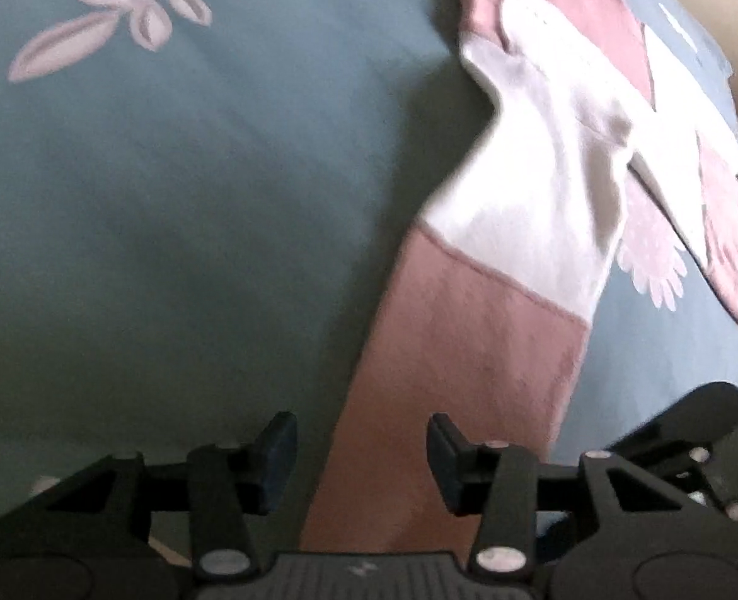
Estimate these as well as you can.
- pixel x=410, y=110 depth value: 24.4 centimetres
- pixel x=299, y=123–pixel x=200, y=76 distance: 5.4 centimetres
- pixel x=120, y=121 range from camera: 17.2 centimetres
- d(pixel x=215, y=14, pixel x=410, y=110): 12.1 centimetres
- pixel x=299, y=123 depth from viewpoint: 21.0 centimetres
